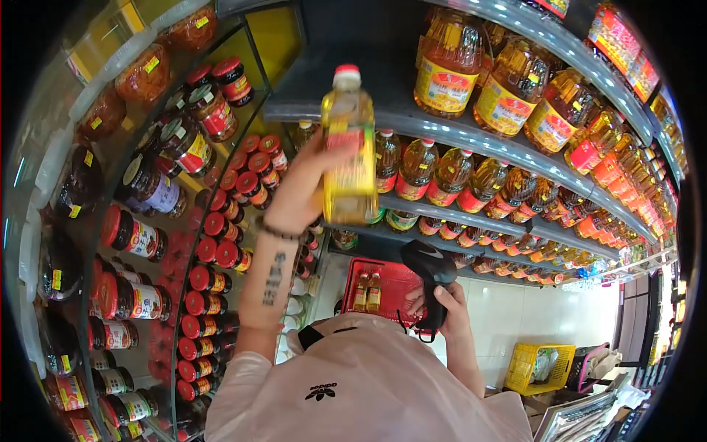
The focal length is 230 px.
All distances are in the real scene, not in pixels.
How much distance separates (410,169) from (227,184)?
0.523 m

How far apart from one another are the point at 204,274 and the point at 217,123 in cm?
36.5

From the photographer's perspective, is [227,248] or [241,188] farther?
[241,188]

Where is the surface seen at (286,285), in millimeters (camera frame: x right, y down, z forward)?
(-104, 90, 350)

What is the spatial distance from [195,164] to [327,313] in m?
1.567

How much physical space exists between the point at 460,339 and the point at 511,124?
427 millimetres

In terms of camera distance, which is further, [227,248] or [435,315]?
[227,248]

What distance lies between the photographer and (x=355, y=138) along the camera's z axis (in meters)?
0.237

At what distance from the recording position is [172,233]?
522 millimetres

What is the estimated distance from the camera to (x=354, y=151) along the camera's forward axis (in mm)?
239

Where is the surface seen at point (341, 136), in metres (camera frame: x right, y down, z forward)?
(-0.010, -0.105, 0.241)

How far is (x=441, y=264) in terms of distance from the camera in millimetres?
336

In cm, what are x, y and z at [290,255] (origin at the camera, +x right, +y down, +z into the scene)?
(-8.7, 3.7, 31.9)

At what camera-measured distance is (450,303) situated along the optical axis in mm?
329

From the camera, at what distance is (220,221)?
1.740 ft

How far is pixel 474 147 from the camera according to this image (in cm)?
48.5

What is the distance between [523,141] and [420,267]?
425mm

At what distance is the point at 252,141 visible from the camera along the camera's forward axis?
0.603 meters

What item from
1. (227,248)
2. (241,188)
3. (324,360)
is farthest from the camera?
(241,188)

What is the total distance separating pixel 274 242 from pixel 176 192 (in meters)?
0.223

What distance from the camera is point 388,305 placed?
51.44 inches

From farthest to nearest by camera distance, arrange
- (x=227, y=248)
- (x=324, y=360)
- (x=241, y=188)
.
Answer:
(x=241, y=188), (x=227, y=248), (x=324, y=360)
